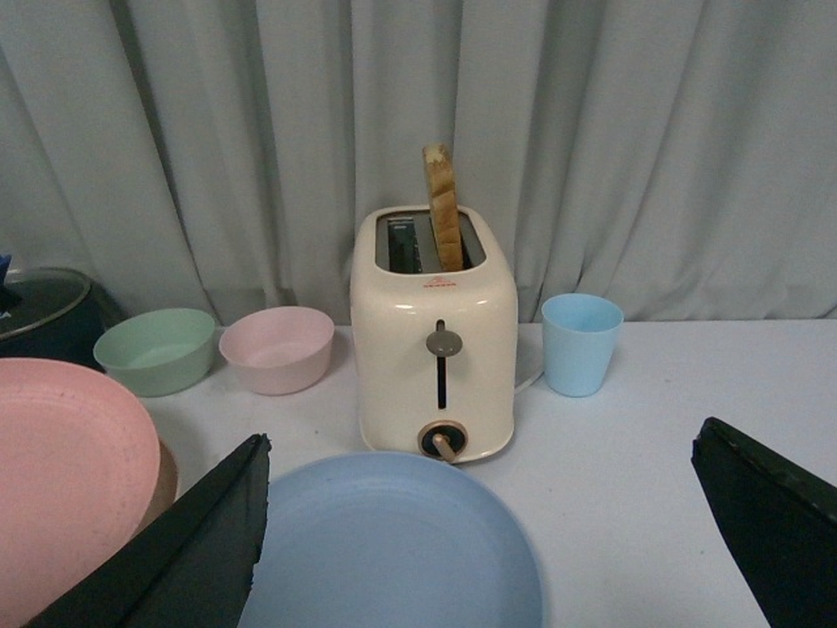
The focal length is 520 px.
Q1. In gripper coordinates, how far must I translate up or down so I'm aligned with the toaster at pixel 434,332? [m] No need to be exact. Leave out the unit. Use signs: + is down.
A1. 0.12

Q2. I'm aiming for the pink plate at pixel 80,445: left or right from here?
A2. left

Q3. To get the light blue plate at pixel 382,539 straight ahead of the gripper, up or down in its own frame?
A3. down

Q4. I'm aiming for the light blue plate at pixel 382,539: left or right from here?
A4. left

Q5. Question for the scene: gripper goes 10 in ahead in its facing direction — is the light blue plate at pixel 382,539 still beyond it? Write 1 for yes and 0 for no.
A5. 0

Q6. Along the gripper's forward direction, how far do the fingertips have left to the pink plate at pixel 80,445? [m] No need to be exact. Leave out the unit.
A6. 0.22

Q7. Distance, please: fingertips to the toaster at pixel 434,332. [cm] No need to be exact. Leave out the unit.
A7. 26

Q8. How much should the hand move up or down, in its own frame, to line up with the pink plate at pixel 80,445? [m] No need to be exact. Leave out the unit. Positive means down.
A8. 0.21

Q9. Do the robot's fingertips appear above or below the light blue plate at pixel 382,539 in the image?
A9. above

